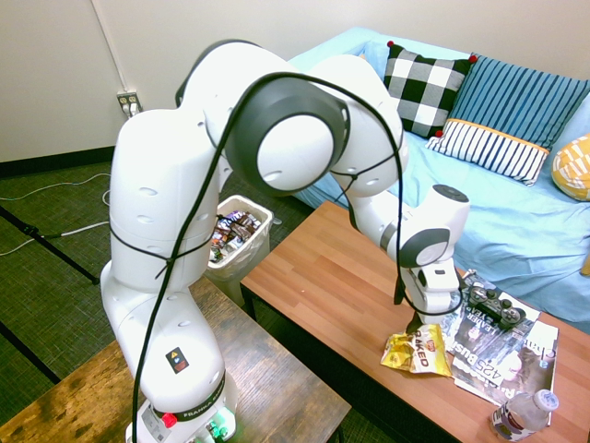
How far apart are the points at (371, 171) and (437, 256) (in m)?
0.321
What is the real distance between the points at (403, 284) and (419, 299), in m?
0.116
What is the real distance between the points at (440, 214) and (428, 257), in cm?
7.8
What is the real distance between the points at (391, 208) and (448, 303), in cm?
21.8
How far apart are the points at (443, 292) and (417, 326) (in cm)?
14.2
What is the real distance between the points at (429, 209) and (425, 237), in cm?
5.1
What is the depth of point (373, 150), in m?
0.430
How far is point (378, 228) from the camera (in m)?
0.635
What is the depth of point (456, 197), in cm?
61.4
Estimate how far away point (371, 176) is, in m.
0.450
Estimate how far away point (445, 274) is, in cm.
67.3
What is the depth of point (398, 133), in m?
0.449
